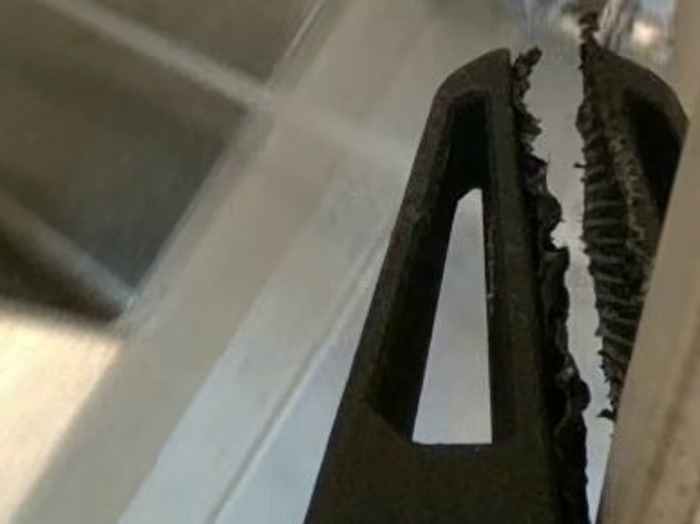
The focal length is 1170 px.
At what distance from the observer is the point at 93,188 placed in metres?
0.58

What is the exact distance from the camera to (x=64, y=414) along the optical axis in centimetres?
54.0

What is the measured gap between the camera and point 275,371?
2.109 feet

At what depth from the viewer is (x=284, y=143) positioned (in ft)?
1.91

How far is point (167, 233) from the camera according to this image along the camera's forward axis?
571 mm

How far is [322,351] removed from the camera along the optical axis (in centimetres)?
63.8

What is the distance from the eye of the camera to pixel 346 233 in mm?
644
